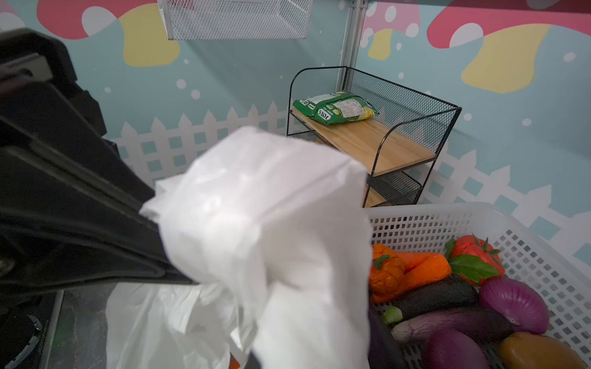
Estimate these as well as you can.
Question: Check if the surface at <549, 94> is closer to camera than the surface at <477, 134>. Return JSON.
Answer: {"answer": true}

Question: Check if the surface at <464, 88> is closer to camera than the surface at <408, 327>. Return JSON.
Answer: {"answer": false}

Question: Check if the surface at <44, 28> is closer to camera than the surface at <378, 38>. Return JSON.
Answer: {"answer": true}

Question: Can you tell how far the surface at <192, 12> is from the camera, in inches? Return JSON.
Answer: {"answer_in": 13.5}

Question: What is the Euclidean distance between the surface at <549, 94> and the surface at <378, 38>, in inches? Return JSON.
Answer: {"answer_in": 14.5}

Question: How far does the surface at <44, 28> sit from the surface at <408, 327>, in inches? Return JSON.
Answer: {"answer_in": 28.5}

